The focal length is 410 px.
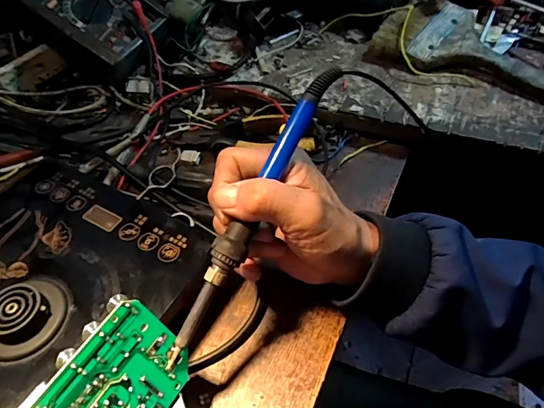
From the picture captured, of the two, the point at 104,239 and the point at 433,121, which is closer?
the point at 104,239

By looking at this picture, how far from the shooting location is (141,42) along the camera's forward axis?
47.1cm

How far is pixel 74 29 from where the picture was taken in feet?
1.496

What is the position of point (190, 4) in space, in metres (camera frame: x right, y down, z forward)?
(-0.111, -0.273, 0.562)

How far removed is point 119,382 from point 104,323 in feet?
0.113

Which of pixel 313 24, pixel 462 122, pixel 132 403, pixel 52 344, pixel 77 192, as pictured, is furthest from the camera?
pixel 313 24

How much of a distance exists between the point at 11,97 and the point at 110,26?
0.140 meters

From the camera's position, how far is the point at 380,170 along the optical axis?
0.412 metres

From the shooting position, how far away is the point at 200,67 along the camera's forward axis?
48.2 cm

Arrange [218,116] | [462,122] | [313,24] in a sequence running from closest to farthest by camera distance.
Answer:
1. [462,122]
2. [218,116]
3. [313,24]

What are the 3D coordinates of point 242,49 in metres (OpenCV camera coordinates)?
(-0.035, -0.188, 0.496)

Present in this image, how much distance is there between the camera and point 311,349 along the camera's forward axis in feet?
0.996

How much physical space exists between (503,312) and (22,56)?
0.568 meters

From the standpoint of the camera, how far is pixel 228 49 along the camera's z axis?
50.8 centimetres

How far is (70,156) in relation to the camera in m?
0.441

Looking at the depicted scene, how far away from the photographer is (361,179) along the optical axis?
1.331 feet

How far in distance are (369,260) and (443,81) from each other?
25.7 cm

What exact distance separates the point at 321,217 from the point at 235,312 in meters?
0.125

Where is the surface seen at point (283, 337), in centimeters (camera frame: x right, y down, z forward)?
(0.9, 10.1, 31.0)

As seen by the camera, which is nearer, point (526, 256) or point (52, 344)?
point (52, 344)

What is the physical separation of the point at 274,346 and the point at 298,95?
264 mm

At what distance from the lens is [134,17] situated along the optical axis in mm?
475

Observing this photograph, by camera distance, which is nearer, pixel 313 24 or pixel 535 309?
pixel 535 309
